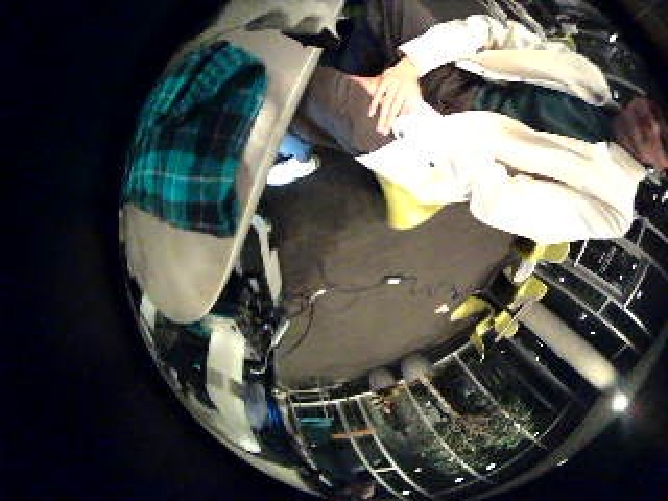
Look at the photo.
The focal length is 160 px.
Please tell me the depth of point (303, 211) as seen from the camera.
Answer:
31.7 inches
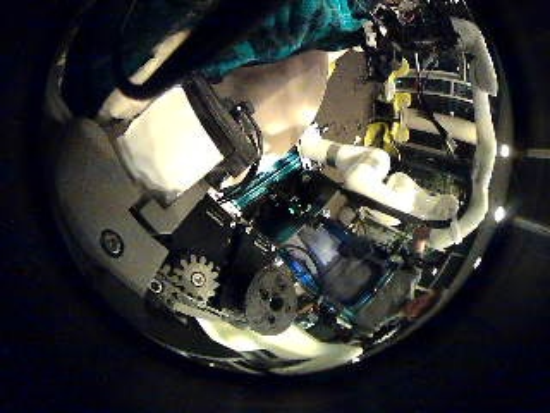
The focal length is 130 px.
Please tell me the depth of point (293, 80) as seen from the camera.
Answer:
15.2 inches
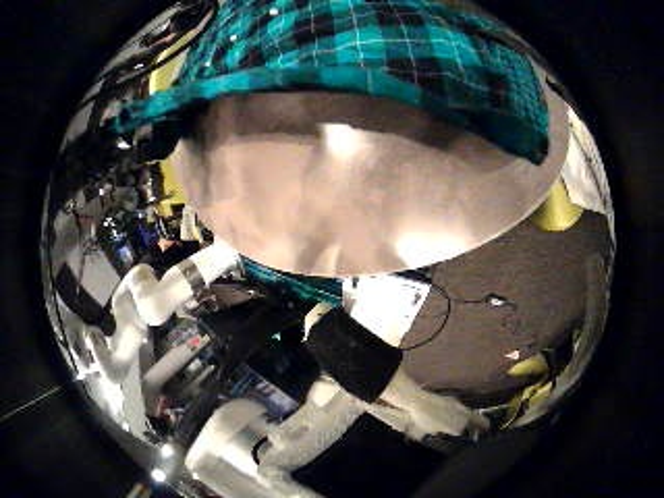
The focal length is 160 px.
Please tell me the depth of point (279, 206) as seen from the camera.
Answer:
7.5 inches
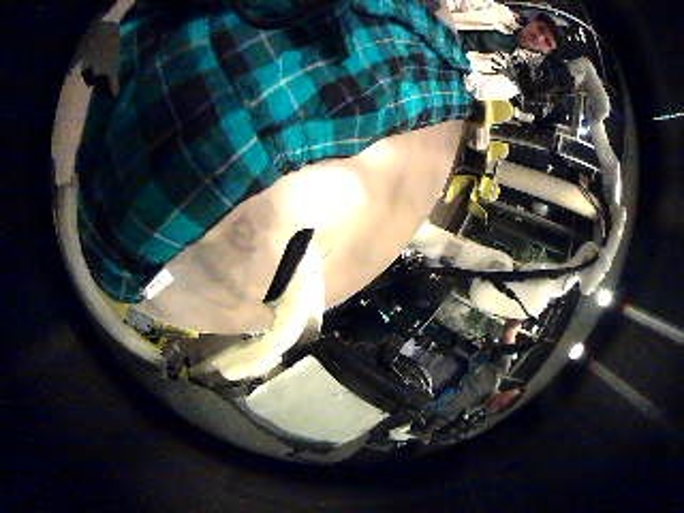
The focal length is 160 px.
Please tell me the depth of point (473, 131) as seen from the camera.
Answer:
108.5 inches
